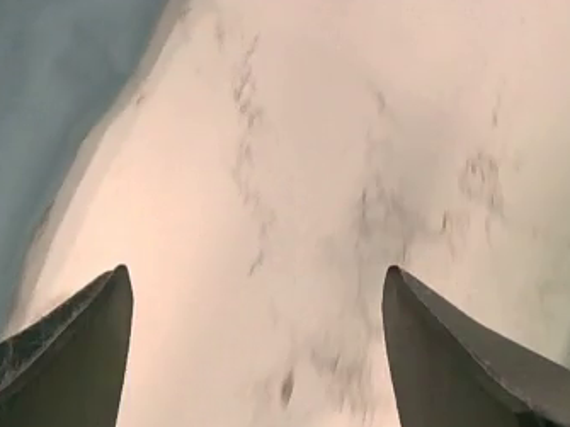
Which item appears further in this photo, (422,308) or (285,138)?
(285,138)

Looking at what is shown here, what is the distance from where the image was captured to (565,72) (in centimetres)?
28.6

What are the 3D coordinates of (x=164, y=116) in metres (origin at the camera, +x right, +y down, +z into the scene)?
(-0.051, -0.041, 0.280)

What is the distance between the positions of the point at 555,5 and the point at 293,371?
19.3 cm

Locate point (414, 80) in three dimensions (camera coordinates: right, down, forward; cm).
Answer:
(5.5, -5.7, 28.4)

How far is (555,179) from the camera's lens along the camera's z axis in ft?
0.944

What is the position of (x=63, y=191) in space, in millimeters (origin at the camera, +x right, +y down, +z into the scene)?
(-94, -10, 280)

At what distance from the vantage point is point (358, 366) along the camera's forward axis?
0.288 metres

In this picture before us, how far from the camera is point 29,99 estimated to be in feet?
0.910

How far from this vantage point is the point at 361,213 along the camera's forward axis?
285mm

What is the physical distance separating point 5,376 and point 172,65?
0.688ft

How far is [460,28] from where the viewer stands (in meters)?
0.283

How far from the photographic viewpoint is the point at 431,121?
28.5 centimetres

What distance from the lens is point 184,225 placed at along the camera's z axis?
0.927ft

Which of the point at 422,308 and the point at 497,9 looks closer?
the point at 422,308

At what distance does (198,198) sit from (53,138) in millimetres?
66

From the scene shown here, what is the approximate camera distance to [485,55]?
0.284m

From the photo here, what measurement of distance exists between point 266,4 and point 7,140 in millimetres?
124
